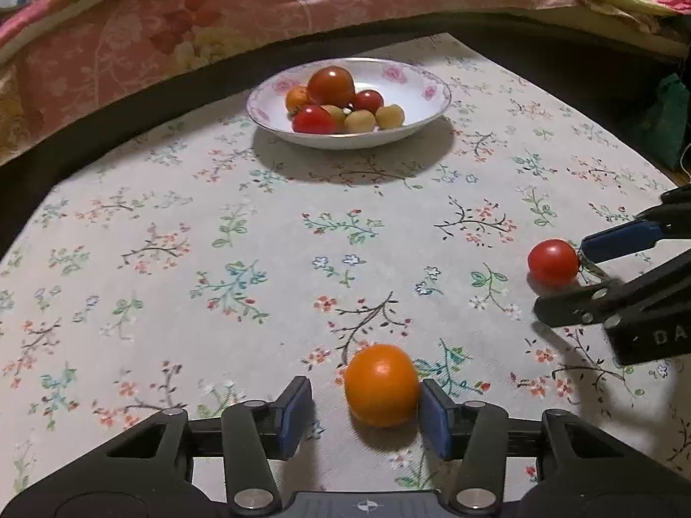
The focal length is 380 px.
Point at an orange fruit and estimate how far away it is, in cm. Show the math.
Position in the image: (381, 385)
Edge pixels: (373, 345), (390, 427)
Apparent size = sqrt((390 - 373)**2 + (427 - 345)**2) = 84 px
True size ~ 3.5 cm
Distance from the camera = focal length * true size / apparent size = 380 * 3.5 / 84 = 15.8 cm
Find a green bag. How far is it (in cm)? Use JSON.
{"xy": [666, 116], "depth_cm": 76.3}
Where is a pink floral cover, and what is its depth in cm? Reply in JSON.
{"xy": [167, 35], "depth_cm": 27.1}
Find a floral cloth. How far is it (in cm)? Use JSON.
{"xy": [217, 242], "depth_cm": 23.4}
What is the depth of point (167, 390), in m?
0.169
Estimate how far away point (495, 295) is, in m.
0.209
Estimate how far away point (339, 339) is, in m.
0.192
